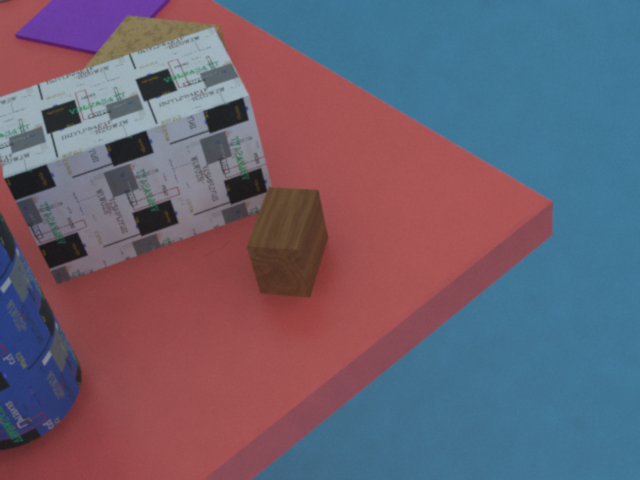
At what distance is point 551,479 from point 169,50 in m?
0.751

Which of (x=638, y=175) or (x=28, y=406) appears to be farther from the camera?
(x=638, y=175)

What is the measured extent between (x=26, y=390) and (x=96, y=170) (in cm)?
11.8

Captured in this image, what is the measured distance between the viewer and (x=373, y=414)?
3.984 ft

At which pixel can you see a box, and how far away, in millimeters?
(133,154), 519 millimeters

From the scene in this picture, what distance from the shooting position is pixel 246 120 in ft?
1.734

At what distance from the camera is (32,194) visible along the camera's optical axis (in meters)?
0.514

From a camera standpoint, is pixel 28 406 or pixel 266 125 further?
pixel 266 125

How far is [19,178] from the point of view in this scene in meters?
0.505

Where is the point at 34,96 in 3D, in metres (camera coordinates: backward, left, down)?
(-0.544, 0.151, -0.076)

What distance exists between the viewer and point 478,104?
1.574 m

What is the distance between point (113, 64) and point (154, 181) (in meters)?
0.072

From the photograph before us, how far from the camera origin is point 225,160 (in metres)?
0.541

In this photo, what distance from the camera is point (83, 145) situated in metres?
0.509

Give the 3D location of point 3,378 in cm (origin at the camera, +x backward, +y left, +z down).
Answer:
(-45.0, 13.8, 6.0)

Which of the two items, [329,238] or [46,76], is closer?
[329,238]

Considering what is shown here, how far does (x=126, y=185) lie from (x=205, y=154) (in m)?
0.044

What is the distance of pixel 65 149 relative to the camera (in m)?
0.509
